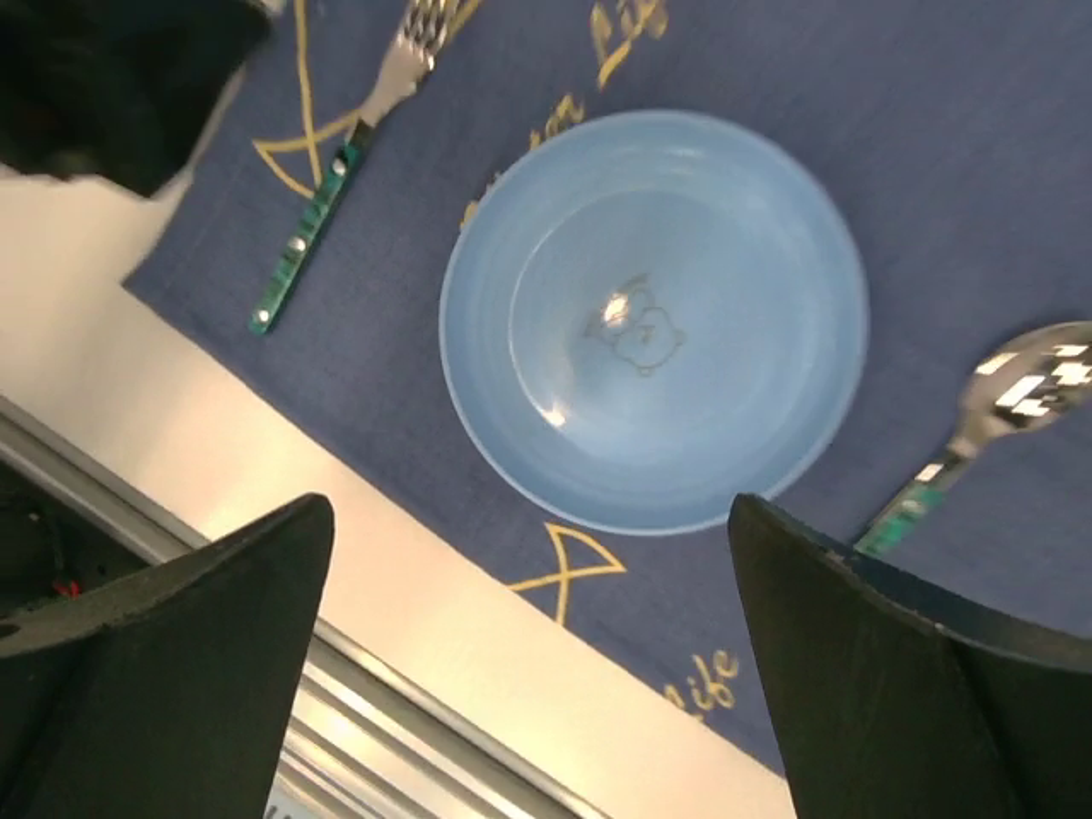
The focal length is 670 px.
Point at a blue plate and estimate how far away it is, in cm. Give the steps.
Position in the image: (654, 306)
Edge pixels: (441, 322), (865, 322)
Size in the image = 865 - 441 = 424 px
Physical size ≈ 20.3 cm
Depth = focal length × physical size / size in the image = 670 × 20.3 / 424 = 32.1 cm
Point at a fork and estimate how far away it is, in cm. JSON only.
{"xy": [418, 41], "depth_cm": 33.2}
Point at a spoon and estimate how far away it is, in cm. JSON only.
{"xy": [1036, 376], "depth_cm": 30.3}
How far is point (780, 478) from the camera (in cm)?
33.2
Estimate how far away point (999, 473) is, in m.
0.32
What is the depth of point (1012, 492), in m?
0.32
